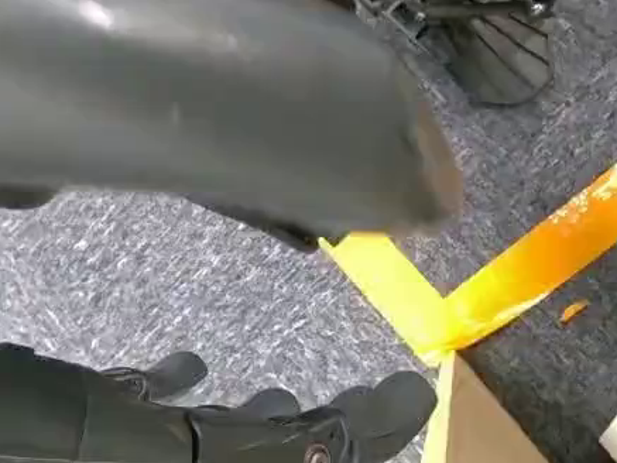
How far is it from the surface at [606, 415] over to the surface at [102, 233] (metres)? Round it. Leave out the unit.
0.62
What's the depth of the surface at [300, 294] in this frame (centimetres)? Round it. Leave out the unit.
71
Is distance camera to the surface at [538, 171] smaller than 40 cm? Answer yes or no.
No.
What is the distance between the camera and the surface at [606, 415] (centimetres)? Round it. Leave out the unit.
64
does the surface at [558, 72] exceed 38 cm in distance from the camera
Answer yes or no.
Yes.
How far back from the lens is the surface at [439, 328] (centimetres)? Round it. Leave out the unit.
68
